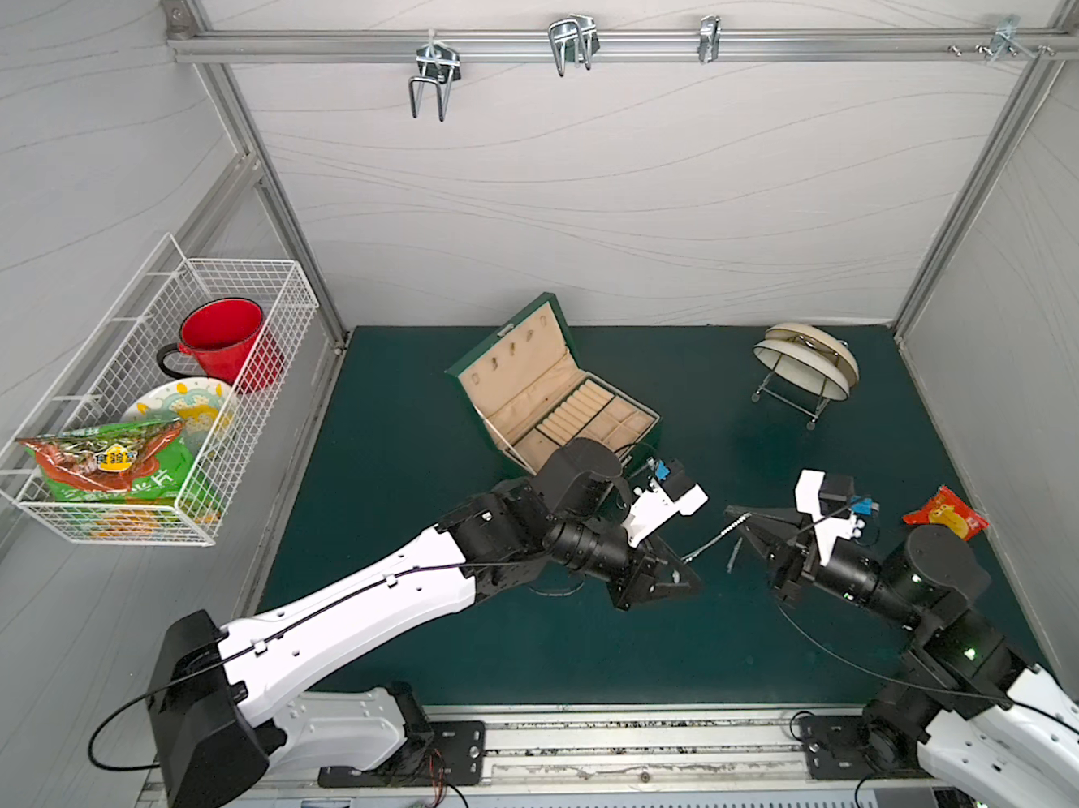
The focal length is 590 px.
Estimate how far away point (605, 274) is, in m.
1.154
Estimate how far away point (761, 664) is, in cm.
83.4
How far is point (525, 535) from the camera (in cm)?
53.7
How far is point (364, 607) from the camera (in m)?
0.458
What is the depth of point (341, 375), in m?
1.170
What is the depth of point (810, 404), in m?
1.087
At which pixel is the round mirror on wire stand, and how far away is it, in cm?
(810, 368), 94.2 cm
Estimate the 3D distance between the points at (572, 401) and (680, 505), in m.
0.485
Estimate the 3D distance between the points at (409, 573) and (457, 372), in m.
0.457
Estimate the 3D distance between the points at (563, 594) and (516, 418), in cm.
43.7
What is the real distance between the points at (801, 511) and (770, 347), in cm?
46.9
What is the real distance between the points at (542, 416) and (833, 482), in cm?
56.8
